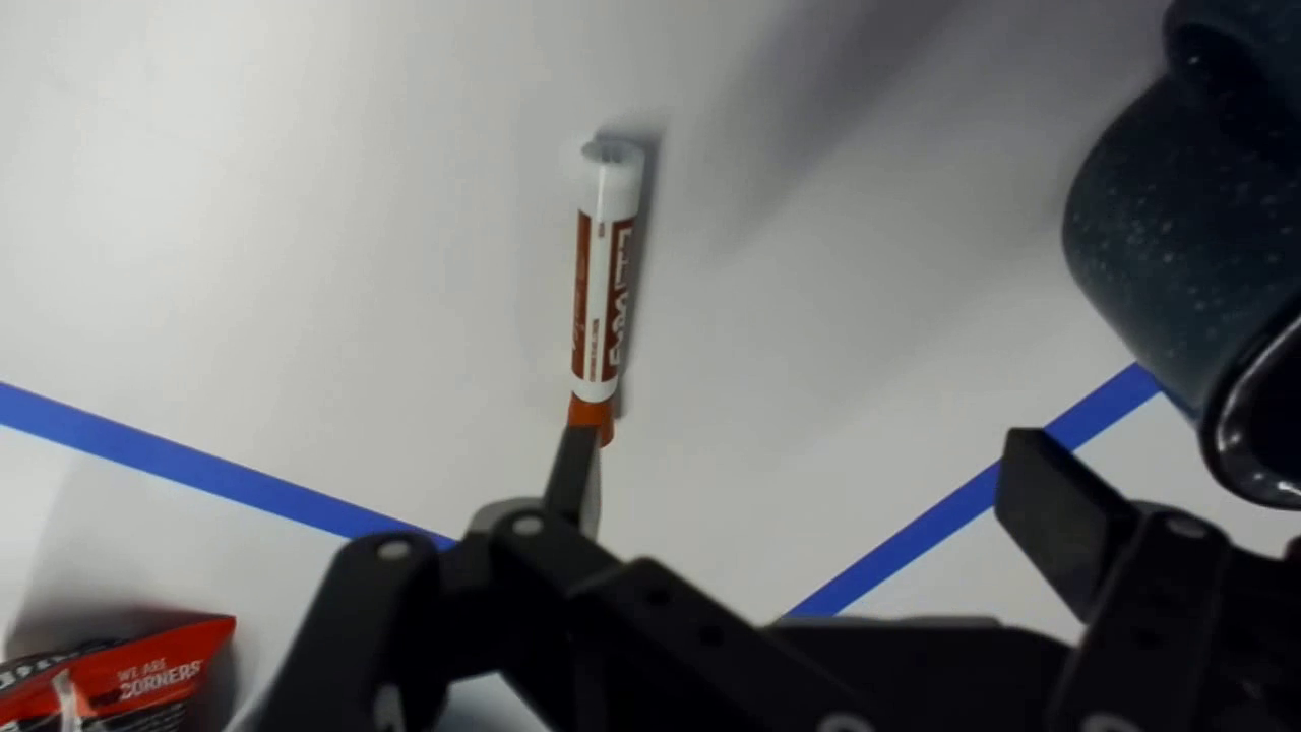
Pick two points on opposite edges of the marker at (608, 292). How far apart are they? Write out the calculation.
Real size ≈ 1.8 cm
Edge pixels: (575, 290), (628, 294)
Apparent size = √((628 - 575)² + (294 - 290)²) = 53 px
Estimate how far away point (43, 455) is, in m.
0.295
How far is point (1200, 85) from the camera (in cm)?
18.8
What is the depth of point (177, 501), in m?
0.316
